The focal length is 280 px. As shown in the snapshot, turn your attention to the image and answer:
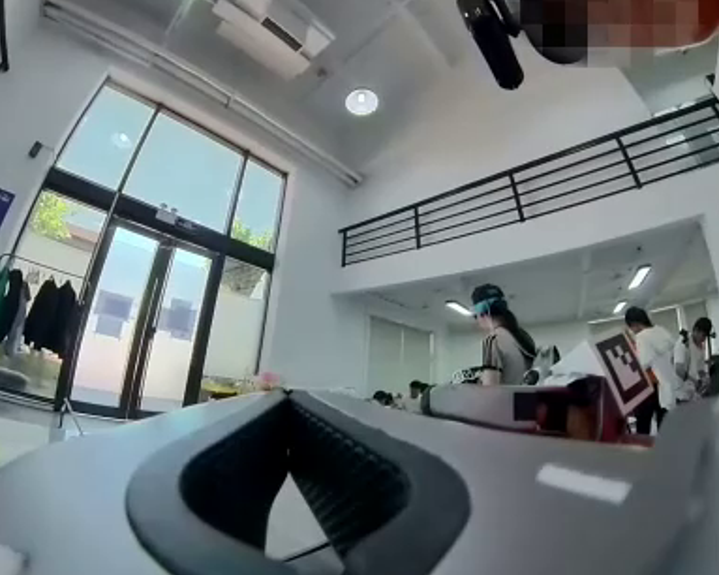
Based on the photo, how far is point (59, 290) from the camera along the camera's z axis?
69.08 inches

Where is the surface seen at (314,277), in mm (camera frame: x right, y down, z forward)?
(-759, -171, 4797)

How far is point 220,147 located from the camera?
153.61 inches

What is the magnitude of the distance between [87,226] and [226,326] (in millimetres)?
2268

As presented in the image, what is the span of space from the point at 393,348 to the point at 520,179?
4234mm

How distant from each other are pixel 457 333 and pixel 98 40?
934.1 centimetres

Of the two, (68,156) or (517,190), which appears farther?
(517,190)

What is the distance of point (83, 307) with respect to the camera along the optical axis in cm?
217.1

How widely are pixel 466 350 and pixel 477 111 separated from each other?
18.179 ft

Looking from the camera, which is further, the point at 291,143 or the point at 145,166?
the point at 291,143

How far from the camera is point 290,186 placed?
4726 millimetres

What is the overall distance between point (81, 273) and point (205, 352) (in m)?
1.86

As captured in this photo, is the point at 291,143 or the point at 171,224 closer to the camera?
the point at 171,224

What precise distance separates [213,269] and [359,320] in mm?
2998

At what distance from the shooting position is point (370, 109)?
4.06 metres

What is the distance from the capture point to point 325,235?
5.14 metres

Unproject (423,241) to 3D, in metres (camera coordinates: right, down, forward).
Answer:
(0.998, -0.696, 4.417)

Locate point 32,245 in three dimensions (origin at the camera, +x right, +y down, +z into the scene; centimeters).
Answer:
(-339.9, -35.1, 173.6)

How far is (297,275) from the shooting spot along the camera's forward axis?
14.803ft

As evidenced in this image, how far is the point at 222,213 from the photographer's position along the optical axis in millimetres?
3814

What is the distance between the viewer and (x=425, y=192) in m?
4.53
